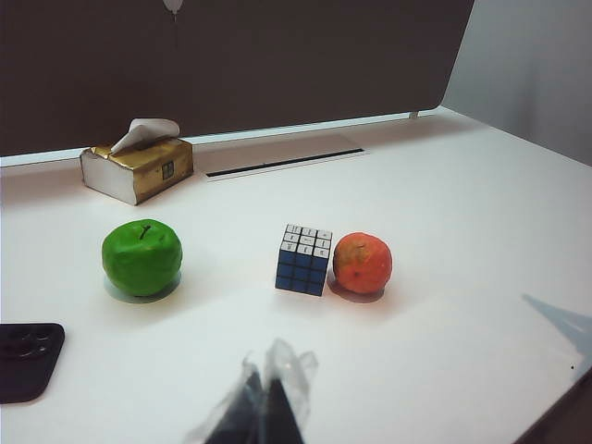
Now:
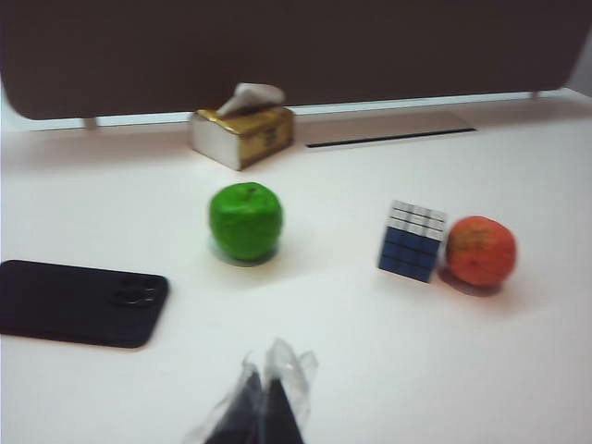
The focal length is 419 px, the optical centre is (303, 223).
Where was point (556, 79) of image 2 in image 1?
[431, 99]
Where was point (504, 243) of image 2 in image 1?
[379, 255]
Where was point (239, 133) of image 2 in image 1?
[134, 169]
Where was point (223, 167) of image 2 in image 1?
[120, 203]
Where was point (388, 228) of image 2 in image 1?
[282, 251]
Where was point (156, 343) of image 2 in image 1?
[53, 393]
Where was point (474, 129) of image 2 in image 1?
[362, 149]
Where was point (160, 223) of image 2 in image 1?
[52, 268]
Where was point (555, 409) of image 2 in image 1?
[428, 395]
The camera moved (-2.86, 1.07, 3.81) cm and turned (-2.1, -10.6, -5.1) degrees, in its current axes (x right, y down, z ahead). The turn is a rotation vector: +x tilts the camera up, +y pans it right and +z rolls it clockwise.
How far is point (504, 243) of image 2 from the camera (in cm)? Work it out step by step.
In image 1: (379, 255)
Lens distortion: small
With the camera's turn undone = (379, 255) rotated by (2.1, 10.6, 5.1) degrees = (460, 251)
Shift in x = 460 - 504 = -44 px
Pixels from centre = 460 - 303 = 157 px
Depth = (focal length · move right - pixels from centre · move ahead) / shift = (419 · (-2.86) - 157 · 3.81) / (-44) = (-1198.34 - 598.17) / (-44) = -1796.51 / (-44) = 40.8 cm
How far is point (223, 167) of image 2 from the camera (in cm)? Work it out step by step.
In image 1: (120, 203)
Lens distortion: small
With the camera's turn undone = (120, 203) rotated by (2.1, 10.6, 5.1) degrees = (209, 177)
Shift in x = 209 - 223 = -14 px
Pixels from centre = 209 - 303 = -94 px
Depth = (focal length · move right - pixels from centre · move ahead) / shift = (419 · (-2.86) - (-94) · 3.81) / (-14) = (-1198.34 - (-358.14)) / (-14) = -840.2 / (-14) = 60.0 cm
